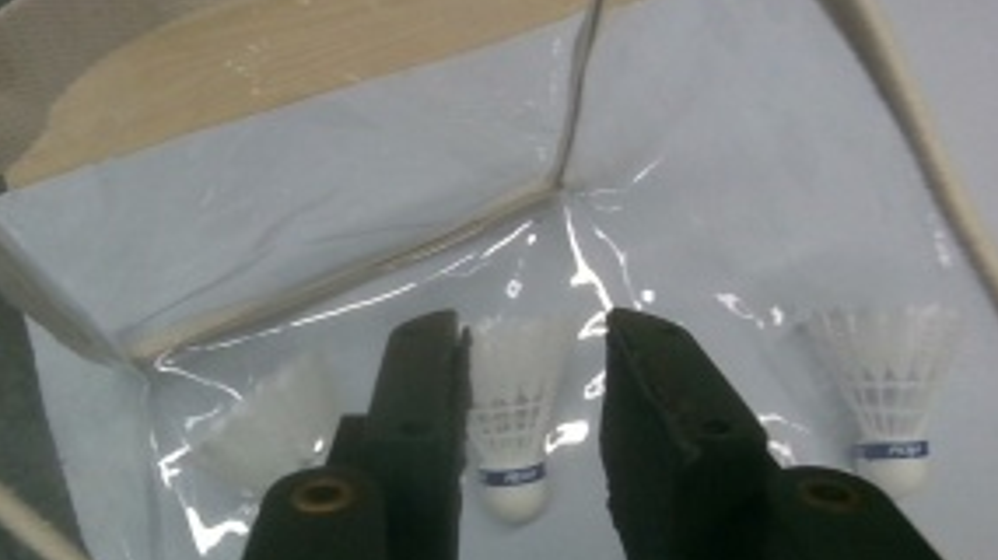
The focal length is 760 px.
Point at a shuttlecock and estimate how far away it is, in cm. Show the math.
Position in the image: (513, 418)
Edge pixels: (514, 523), (522, 316)
Span in pixels = √((522 − 514)² + (523 − 316)²) = 207 px
Physical span ≈ 7.9 cm
Depth = focal length × physical span ÷ span in pixels = 760 × 7.9 ÷ 207 = 29.0 cm
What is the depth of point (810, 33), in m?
0.396
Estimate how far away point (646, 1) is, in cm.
39.3
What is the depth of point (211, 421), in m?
0.315
